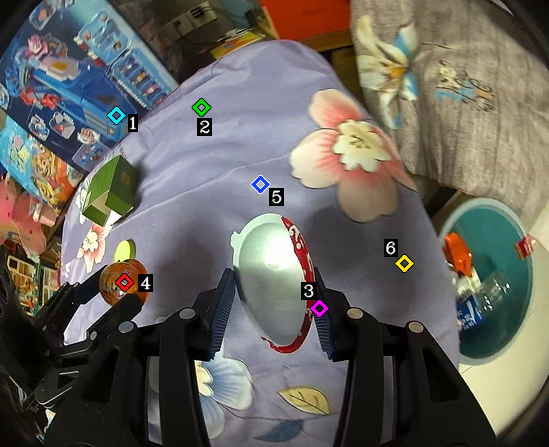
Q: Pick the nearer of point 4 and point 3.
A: Point 3
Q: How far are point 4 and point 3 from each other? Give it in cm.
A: Around 14.3 centimetres
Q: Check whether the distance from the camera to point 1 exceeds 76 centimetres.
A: No
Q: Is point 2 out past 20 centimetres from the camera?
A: Yes
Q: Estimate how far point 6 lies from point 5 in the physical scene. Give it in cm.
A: Around 17.3 centimetres
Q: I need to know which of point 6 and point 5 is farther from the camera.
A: Point 5
